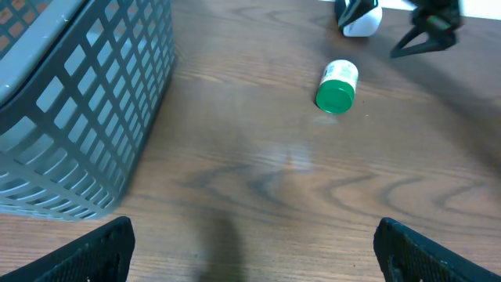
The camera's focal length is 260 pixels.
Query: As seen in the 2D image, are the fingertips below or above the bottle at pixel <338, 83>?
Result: The fingertips appear below the bottle at pixel <338, 83> in the 2D image.
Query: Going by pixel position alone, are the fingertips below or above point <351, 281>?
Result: The fingertips appear above point <351, 281> in the photo.
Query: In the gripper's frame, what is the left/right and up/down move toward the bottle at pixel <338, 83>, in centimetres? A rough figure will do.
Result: To center the bottle at pixel <338, 83> on the tool axis, the gripper moves 15 centimeters to the right and 3 centimeters down.
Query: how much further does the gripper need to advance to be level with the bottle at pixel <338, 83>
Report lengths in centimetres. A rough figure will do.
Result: The approach-axis offset between the TCP and the bottle at pixel <338, 83> is 38 centimeters.
